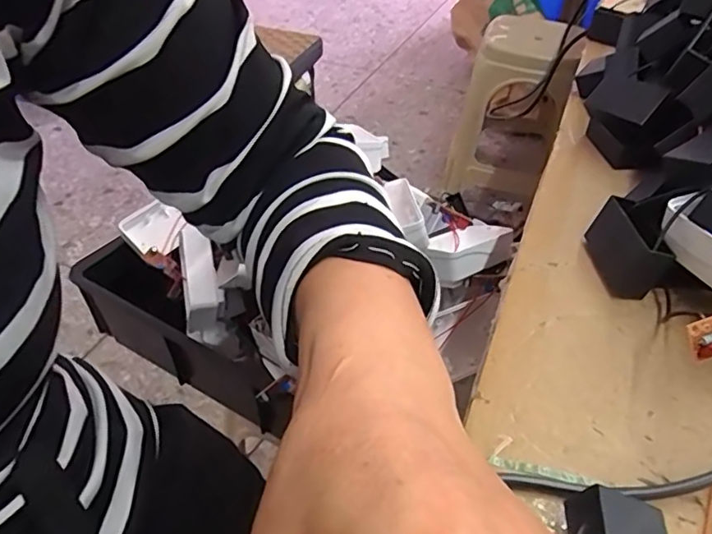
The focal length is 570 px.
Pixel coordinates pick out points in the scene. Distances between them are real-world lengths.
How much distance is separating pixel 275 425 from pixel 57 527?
0.964 ft

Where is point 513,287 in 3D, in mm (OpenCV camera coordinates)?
(81, 10, 286)

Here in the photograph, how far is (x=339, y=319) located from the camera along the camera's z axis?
0.180 metres

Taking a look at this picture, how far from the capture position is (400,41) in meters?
2.671

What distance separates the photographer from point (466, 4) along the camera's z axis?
2073mm

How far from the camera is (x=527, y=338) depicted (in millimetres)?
258

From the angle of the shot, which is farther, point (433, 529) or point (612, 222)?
point (612, 222)

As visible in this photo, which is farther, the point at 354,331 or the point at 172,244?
the point at 172,244

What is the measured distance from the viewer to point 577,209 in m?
0.332

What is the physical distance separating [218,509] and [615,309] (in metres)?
0.290

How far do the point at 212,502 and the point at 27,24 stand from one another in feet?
1.013

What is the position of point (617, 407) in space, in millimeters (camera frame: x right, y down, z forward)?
(110, 59, 231)

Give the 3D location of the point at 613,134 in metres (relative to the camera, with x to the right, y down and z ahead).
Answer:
(0.173, -0.089, 0.370)

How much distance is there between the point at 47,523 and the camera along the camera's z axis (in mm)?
277

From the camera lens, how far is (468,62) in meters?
2.180

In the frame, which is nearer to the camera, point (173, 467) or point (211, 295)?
point (173, 467)

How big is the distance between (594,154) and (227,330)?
376 mm

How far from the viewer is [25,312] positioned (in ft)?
0.753

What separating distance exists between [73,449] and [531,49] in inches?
55.25

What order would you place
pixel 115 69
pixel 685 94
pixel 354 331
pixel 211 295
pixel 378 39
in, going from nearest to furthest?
pixel 354 331 → pixel 115 69 → pixel 685 94 → pixel 211 295 → pixel 378 39

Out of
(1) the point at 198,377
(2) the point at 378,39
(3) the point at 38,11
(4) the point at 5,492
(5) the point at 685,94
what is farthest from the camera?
(2) the point at 378,39

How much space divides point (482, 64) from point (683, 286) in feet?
4.304

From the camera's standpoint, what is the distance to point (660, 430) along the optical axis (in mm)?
224
